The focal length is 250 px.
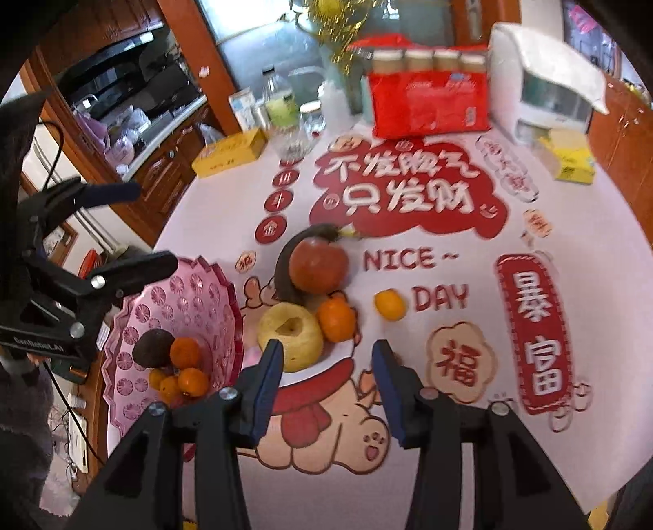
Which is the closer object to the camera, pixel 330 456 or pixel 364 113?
pixel 330 456

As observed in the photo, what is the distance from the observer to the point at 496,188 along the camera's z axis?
335 millimetres

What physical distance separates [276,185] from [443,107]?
384 millimetres

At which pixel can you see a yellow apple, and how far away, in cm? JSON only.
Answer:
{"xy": [292, 336], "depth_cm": 23.4}

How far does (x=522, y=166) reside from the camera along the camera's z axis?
1.140 ft

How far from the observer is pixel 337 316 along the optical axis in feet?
0.82

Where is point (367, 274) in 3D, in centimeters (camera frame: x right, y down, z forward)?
(5.0, -0.7, 31.0)

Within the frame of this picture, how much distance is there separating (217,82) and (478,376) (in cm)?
83.1

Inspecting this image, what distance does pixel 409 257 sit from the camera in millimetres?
309

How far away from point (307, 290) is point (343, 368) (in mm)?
96

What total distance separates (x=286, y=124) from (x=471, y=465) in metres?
0.70

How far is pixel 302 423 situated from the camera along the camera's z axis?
0.775ft

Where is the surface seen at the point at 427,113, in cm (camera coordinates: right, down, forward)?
(20.2, -33.7, 39.1)

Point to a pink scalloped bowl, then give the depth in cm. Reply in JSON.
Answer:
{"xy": [192, 293], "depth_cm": 31.8}

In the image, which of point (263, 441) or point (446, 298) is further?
point (446, 298)

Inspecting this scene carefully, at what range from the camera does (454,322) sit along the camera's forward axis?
254 millimetres

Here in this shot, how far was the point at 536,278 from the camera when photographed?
247 millimetres

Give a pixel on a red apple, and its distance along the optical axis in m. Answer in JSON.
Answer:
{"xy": [318, 265], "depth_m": 0.267}

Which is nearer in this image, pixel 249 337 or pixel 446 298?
pixel 446 298

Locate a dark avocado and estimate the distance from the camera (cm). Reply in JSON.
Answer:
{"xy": [153, 347], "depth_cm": 26.9}

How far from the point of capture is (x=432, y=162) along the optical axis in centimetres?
39.4
